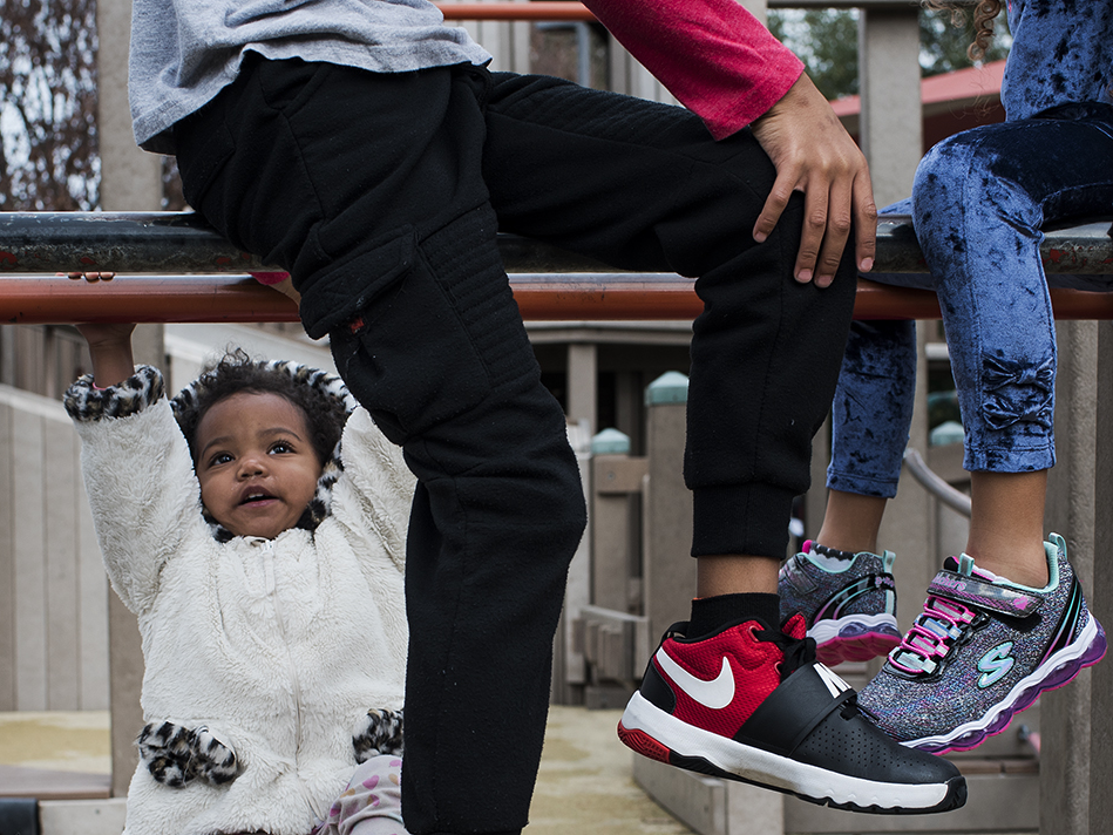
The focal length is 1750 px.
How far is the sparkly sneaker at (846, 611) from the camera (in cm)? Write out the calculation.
Edge pixels: (836, 557), (836, 666)
True size parallel to the image plane ≈ 11.3 cm
Size in the image = 666 - 557 = 109 px
Depth = focal length × true size / size in the image = 1750 × 11.3 / 109 = 181.4 cm
